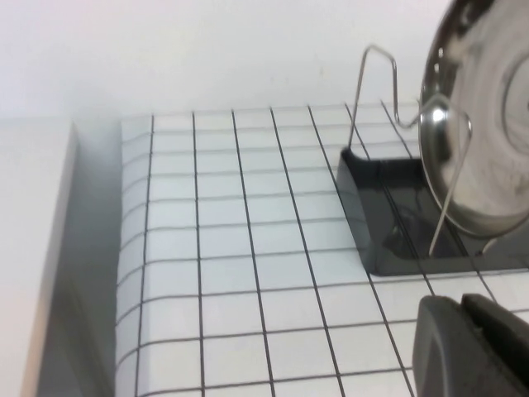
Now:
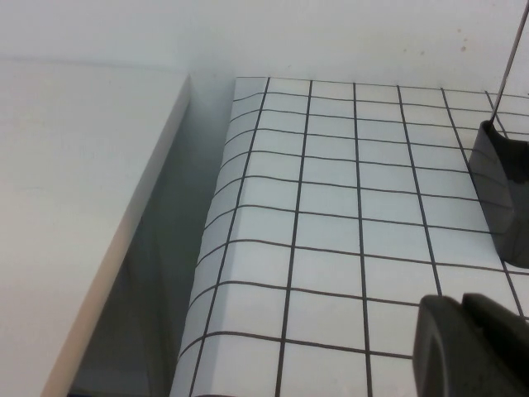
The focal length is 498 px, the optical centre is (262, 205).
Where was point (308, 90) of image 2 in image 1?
[192, 124]
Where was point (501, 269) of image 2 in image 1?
[367, 281]
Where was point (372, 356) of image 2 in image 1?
[276, 384]
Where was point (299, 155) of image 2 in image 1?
[193, 199]
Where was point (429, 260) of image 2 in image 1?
[312, 285]
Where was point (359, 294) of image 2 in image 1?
[260, 330]
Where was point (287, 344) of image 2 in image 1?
[206, 391]
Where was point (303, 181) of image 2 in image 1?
[200, 226]
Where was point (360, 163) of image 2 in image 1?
[247, 197]
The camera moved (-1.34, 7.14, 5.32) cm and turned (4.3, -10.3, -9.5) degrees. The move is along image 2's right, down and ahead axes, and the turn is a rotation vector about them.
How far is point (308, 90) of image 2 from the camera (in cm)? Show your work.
Match in image 1: (192, 124)
Lens distortion: small
Corrected for the turn = (192, 124) rotated by (-4.3, 10.3, 9.5) degrees = (293, 159)
Disparity in y = 159 - 90 = 69 px
Pixels from centre = 159 - 205 = -46 px
Depth = (focal length * move down - pixels from centre * move ahead) / disparity = (498 * 7.14 - (-46) * 5.32) / 69 = (3555.72 - (-244.72)) / 69 = 3800.44 / 69 = 55.1 cm
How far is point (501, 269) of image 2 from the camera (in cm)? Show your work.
Match in image 1: (367, 281)
Lens distortion: small
Corrected for the turn = (367, 281) rotated by (-4.3, 10.3, 9.5) degrees = (449, 350)
Disparity in y = 350 - 269 = 81 px
Pixels from centre = 350 - 205 = 145 px
Depth = (focal length * move down - pixels from centre * move ahead) / disparity = (498 * 7.14 - 145 * 5.32) / 81 = (3555.72 - 771.4) / 81 = 2784.32 / 81 = 34.4 cm
